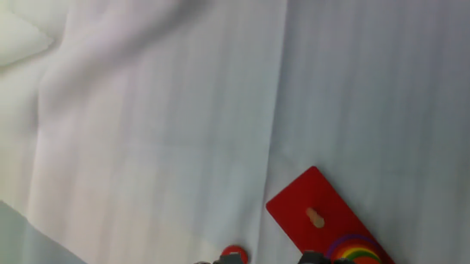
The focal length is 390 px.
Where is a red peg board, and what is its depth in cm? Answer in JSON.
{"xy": [311, 193], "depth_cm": 40.4}
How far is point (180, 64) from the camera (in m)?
0.42
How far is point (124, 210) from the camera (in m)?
0.41
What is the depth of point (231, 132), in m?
0.41
